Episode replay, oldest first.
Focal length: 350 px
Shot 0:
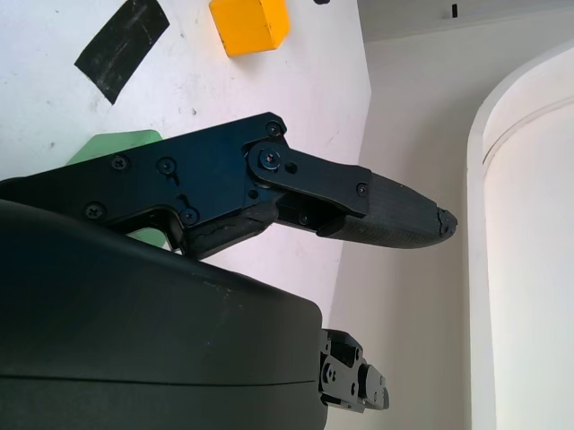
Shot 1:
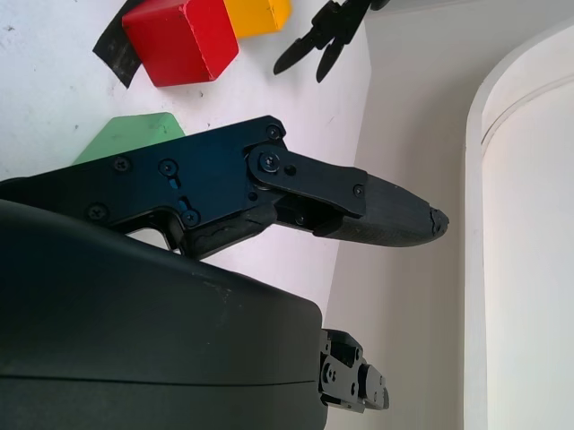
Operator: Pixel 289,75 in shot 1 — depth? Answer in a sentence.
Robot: From the lens, pixel 289,75 in shot 1 is about 490 millimeters away.
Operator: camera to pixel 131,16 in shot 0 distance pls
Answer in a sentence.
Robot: From where the picture was taken, pixel 131,16 in shot 0 is about 222 millimeters away.
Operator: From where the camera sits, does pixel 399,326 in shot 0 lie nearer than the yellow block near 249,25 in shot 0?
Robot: No
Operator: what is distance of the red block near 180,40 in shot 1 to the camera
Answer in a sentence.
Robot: The camera is separated from the red block near 180,40 in shot 1 by 211 millimeters.
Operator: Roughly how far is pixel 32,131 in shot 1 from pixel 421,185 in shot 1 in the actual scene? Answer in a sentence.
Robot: A string stretched from pixel 32,131 in shot 1 to pixel 421,185 in shot 1 would measure 1094 millimeters.
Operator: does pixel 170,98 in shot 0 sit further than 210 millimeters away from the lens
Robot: Yes
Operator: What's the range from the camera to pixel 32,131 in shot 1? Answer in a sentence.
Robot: From the lens, pixel 32,131 in shot 1 is about 175 millimeters away.
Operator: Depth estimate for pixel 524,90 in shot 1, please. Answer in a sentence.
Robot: Pixel 524,90 in shot 1 is at a depth of 1261 millimeters.
